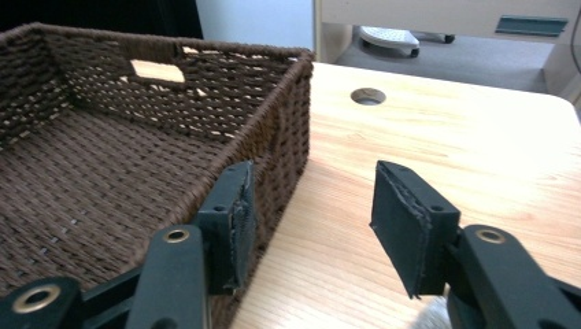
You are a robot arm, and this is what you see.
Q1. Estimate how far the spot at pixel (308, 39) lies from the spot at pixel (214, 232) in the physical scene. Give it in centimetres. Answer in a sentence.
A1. My estimate is 164.9 cm.

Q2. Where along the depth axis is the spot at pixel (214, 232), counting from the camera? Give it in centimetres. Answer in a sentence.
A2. The camera is 7.2 cm from the spot at pixel (214, 232).

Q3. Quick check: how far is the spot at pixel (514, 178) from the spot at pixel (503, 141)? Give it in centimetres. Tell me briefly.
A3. ~6.2 cm

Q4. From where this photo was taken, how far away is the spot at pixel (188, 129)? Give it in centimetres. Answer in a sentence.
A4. The camera is 37.2 cm from the spot at pixel (188, 129).

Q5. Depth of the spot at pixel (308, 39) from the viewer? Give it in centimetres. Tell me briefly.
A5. Depth: 157.1 cm.

